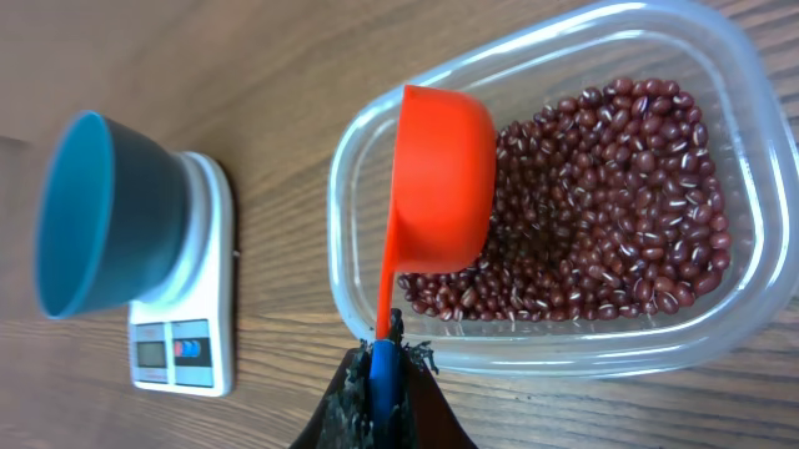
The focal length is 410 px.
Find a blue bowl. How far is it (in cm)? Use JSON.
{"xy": [112, 218], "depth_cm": 27.5}
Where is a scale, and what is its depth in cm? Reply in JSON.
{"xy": [181, 313], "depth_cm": 35.3}
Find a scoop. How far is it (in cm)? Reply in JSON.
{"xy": [445, 160], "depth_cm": 10.9}
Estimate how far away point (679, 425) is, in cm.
16.1
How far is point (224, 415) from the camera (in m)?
0.334
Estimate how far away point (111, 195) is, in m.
0.274
